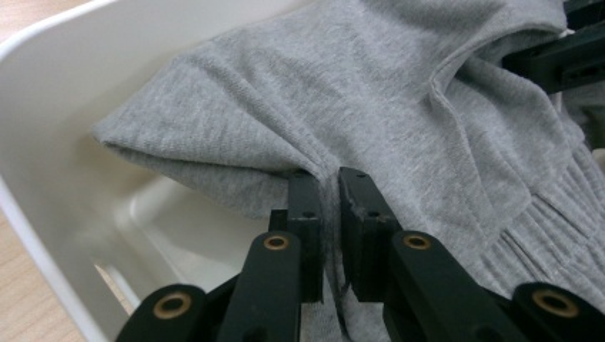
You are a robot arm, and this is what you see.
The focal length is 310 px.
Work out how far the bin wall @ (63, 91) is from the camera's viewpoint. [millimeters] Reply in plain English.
The distance from the camera to the bin wall @ (63, 91) is 91 millimeters.
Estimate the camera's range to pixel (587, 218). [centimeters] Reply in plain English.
The estimated depth of pixel (587, 218) from the camera is 13.9 centimeters.
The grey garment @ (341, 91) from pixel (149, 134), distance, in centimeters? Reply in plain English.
The distance separating the grey garment @ (341, 91) and pixel (149, 134) is roughly 7.5 centimeters.
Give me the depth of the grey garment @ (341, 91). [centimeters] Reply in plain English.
From the lens, the grey garment @ (341, 91) is about 12.8 centimeters away.
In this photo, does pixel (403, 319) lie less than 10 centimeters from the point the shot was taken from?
Yes.
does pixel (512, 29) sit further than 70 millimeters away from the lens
Yes.
